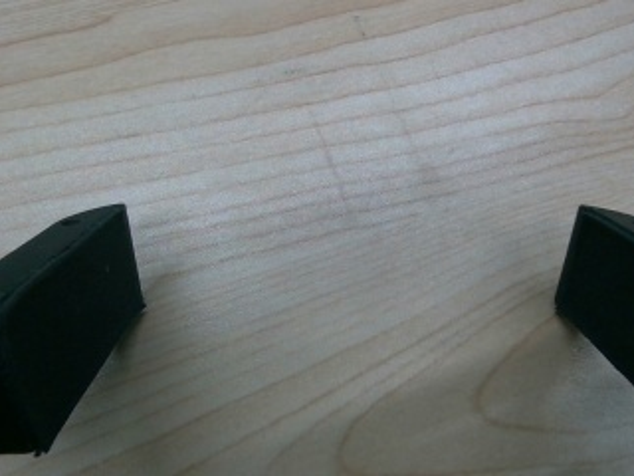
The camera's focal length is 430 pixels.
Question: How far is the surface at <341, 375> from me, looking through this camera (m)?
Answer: 0.094

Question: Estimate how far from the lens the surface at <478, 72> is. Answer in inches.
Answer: 4.8

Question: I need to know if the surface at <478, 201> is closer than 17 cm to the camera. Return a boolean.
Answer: true

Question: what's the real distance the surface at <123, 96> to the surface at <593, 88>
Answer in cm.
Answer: 13.1

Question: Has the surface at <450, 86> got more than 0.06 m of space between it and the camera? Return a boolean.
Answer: true

